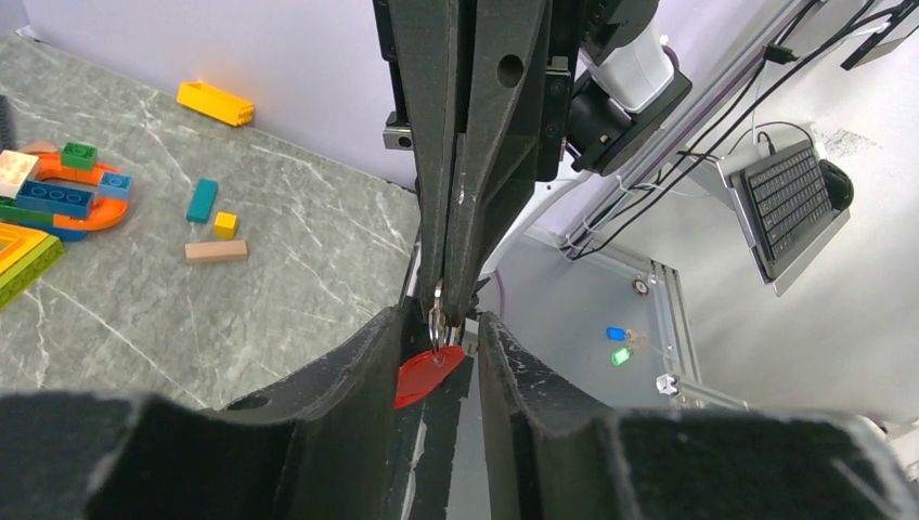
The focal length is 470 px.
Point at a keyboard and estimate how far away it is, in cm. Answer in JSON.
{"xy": [782, 184], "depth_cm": 65.7}
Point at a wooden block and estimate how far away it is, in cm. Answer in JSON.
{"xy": [205, 251], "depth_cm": 62.5}
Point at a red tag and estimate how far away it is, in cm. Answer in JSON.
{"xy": [426, 373], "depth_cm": 15.5}
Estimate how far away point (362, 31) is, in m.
0.70
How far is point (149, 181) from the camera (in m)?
0.67
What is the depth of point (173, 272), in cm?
60.8
